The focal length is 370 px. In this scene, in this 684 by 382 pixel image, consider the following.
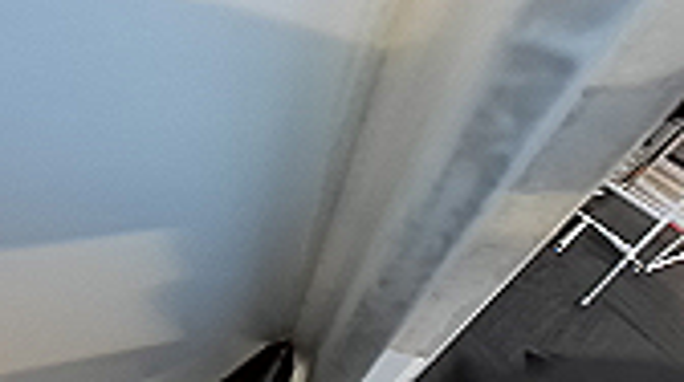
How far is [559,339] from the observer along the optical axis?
4.480 ft

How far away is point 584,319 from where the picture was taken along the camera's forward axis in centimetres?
147.1

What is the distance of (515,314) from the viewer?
4.613 feet

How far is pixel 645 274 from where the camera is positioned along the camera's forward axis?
1.770 meters

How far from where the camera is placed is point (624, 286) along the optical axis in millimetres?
1672

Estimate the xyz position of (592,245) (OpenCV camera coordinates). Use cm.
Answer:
(129.9, 22.9, 185.1)

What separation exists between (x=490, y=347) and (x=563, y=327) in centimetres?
37.3

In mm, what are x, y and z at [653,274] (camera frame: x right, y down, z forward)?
(1556, 362, 1785)

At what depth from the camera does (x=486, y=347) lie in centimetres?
127.1

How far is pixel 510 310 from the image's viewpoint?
4.644ft

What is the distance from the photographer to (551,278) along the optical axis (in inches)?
63.31

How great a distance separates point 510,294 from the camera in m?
1.476

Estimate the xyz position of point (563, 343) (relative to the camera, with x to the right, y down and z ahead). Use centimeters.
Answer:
(84.6, 53.3, 135.6)
